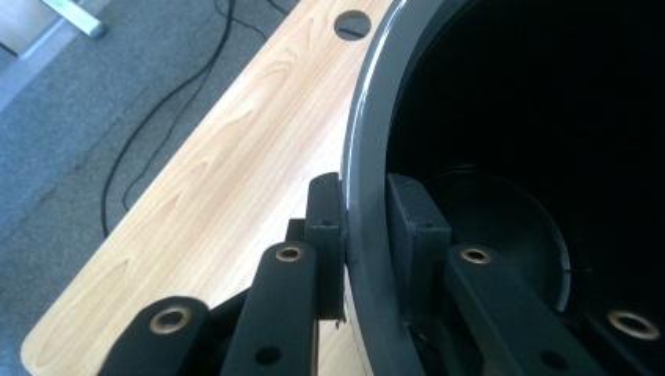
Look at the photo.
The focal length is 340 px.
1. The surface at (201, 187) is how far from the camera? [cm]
40.6 cm from the camera.
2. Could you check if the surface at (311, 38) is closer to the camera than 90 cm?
yes
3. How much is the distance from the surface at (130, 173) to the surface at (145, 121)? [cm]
approx 18.8 cm
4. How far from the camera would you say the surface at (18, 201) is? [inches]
I'd estimate 44.2 in.
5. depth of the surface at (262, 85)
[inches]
Estimated at 17.2 in.
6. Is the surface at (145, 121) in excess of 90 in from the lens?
no
